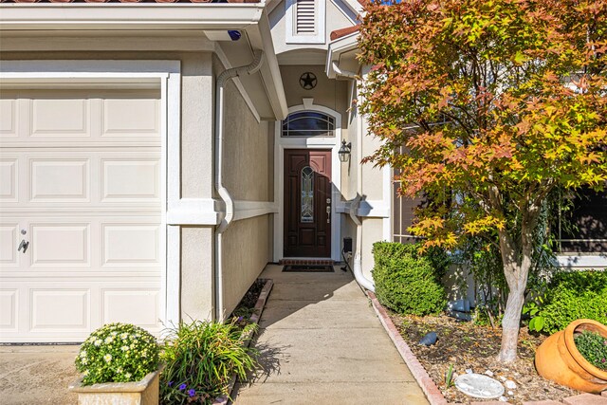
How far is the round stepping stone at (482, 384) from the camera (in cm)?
277.3
